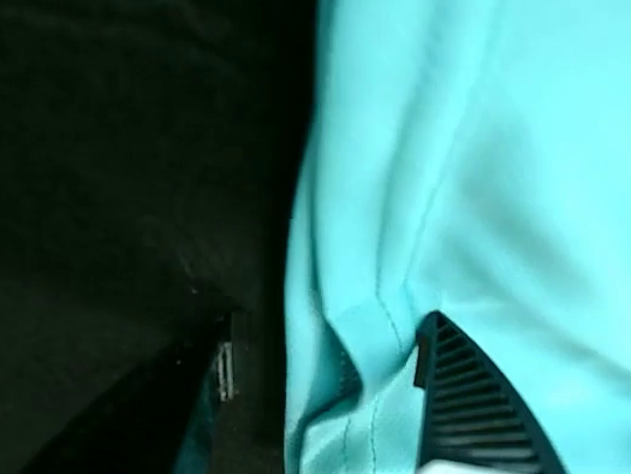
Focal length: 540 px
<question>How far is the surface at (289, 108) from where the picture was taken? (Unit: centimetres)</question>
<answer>11.9 cm</answer>
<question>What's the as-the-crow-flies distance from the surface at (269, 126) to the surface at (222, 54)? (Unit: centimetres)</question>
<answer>1.8 cm</answer>
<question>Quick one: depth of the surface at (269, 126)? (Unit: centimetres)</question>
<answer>12.1 cm</answer>
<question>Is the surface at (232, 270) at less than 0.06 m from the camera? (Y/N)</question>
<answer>N</answer>
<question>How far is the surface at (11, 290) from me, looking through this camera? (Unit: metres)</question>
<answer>0.132 m</answer>
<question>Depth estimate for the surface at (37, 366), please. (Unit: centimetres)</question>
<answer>14.0 cm</answer>
